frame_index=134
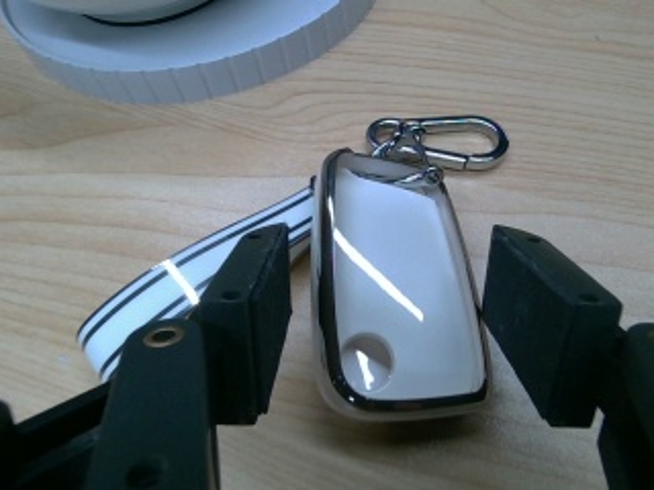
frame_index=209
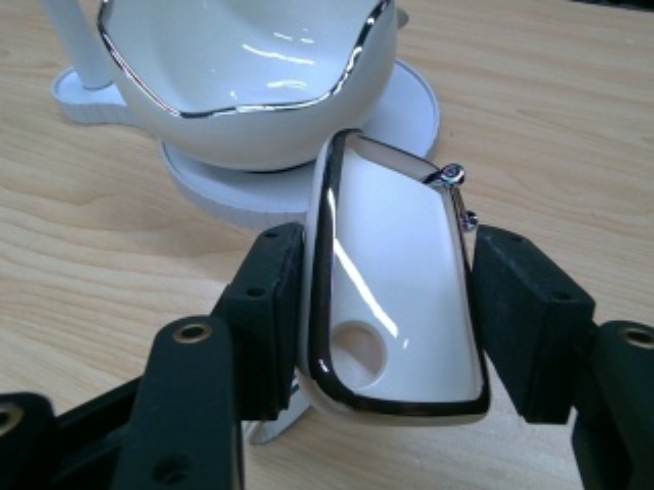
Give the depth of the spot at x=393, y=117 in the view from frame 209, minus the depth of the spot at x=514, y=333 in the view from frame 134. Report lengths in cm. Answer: 17.8 cm.
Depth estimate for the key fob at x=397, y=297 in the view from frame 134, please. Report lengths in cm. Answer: 10.3 cm.
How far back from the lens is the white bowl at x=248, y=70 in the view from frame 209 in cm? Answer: 26.4 cm.
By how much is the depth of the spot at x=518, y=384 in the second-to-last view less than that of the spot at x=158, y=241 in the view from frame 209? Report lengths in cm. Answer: 12.5 cm.
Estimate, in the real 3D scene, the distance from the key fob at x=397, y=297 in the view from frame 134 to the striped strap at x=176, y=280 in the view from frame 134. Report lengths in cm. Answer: 5.3 cm.
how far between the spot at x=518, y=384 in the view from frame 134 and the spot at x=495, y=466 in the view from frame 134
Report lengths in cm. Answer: 2.1 cm.
